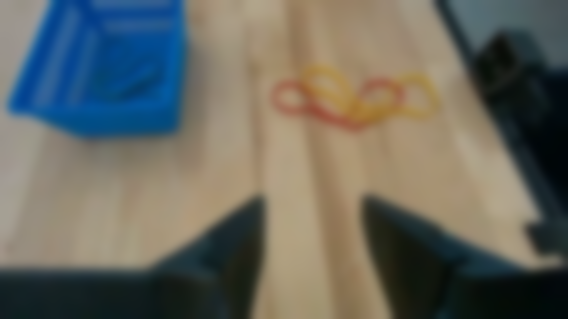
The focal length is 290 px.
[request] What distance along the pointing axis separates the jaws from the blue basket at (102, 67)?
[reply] around 0.205 m
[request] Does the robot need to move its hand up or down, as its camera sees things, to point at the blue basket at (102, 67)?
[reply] up
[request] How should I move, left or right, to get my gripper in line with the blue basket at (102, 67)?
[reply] left
